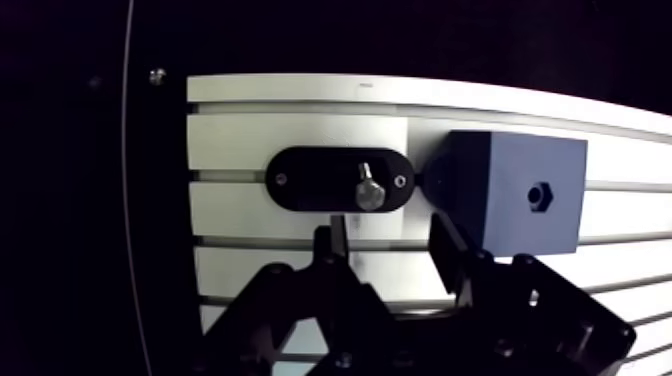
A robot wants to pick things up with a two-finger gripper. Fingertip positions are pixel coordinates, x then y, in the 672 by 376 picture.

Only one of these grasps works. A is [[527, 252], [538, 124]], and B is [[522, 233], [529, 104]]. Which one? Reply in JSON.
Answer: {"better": "A", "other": "finger_hits_object"}

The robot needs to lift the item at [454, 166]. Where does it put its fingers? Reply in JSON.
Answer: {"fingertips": [[494, 254], [510, 120]]}

